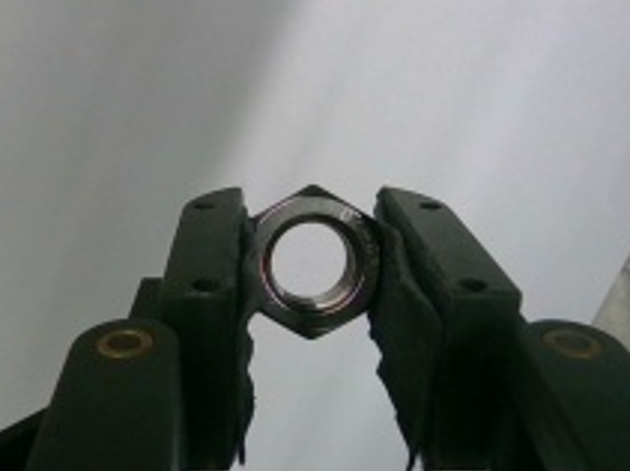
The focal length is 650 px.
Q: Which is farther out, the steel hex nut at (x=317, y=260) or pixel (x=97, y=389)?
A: steel hex nut at (x=317, y=260)
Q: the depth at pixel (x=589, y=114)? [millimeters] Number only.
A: 263
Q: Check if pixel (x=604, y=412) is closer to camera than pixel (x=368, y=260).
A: Yes
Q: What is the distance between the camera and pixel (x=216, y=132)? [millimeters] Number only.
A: 256
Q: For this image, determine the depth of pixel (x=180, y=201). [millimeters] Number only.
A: 258
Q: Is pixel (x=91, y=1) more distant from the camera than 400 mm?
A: No
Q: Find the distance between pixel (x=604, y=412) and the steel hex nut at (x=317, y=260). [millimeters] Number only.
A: 198
